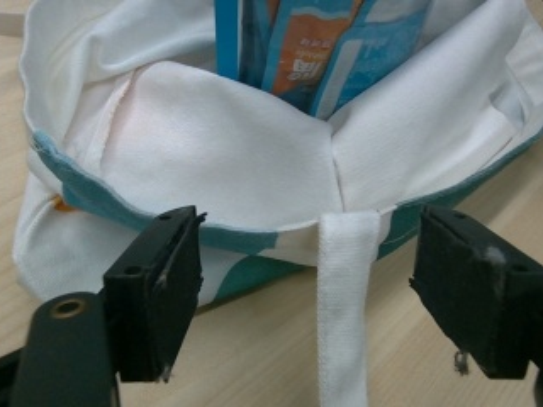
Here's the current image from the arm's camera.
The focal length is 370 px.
How far from the camera would you say the point at (241, 324) is (centimetres)?
=> 16.7 cm.
closer to camera: the point at (538, 48) or the point at (294, 294)?
=> The point at (294, 294).
How far away does the point at (201, 97) sit from the point where this was shot (centimetres)?
=> 17.4 cm.
The point at (538, 48) from the point at (201, 97), distance (centimetres)?
=> 22.9 cm.
